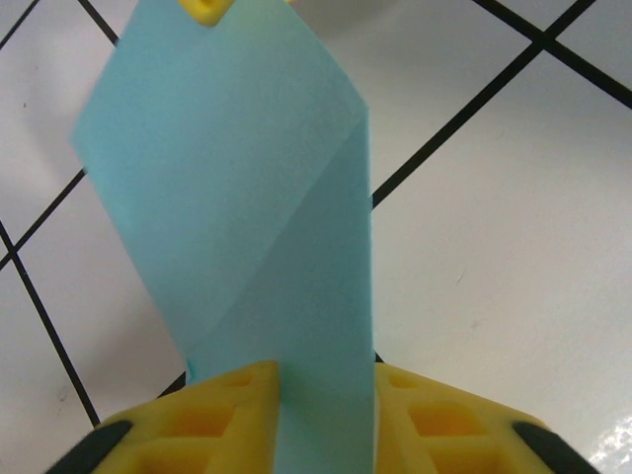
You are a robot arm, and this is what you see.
(1) distance from camera to the spot at (570, 183)?
Solution: around 0.106 metres
(2) distance from camera to the spot at (415, 257)?
Solution: around 0.117 metres
(3) distance from camera to the spot at (561, 427)?
Solution: around 0.099 metres
